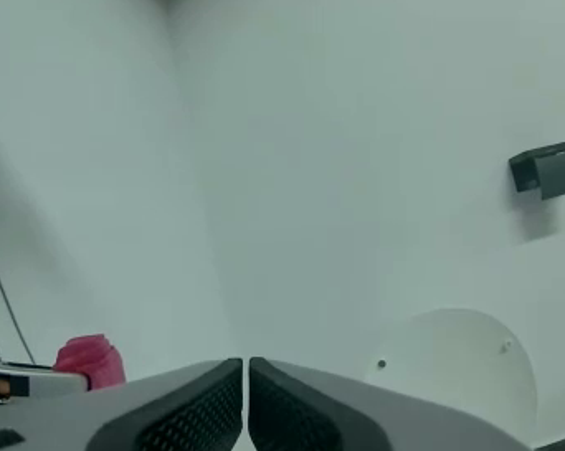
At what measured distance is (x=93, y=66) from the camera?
596mm

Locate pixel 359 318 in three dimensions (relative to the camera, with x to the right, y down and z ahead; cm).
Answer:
(24.7, 28.7, 74.9)

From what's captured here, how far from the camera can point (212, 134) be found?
0.964m

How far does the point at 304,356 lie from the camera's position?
0.807 metres

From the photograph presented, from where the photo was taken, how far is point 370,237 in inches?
29.39

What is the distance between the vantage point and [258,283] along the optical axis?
88.2 cm

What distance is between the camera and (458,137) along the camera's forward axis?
65.5cm

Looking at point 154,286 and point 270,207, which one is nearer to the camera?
point 154,286

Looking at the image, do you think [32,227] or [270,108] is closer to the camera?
[32,227]

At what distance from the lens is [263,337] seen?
86.9cm

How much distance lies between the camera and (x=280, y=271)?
0.853 metres

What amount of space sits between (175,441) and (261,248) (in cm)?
82.5

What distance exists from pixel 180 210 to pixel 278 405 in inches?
33.82

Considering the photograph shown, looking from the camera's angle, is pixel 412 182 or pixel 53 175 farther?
pixel 412 182

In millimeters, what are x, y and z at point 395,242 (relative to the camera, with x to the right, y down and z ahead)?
(336, 46, 721)

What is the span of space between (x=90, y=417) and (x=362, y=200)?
0.784 m

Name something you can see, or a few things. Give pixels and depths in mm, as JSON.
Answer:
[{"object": "raised lid", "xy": [453, 362], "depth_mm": 398}]

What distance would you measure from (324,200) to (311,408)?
760mm
